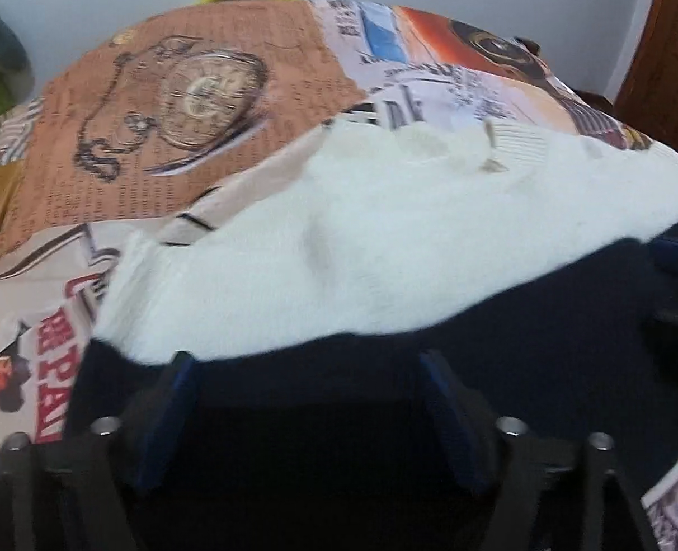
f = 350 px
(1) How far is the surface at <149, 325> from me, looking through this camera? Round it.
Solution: Estimated at 0.13 meters.
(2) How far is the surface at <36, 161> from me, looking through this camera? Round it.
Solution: Estimated at 0.26 meters.
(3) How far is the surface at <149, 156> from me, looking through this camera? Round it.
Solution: Estimated at 0.28 meters.
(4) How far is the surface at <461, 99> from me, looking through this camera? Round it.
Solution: Estimated at 0.24 meters.
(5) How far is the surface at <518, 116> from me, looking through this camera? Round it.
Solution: Estimated at 0.24 meters.
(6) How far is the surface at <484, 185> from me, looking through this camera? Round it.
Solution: Estimated at 0.18 meters.
